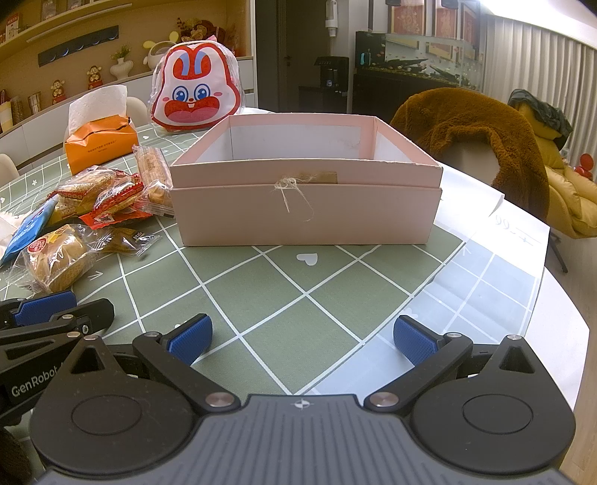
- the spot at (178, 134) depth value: 51.7cm.
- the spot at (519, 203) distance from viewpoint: 49.6cm.
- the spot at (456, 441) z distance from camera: 3.8cm.
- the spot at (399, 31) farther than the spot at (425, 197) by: 186.5cm.
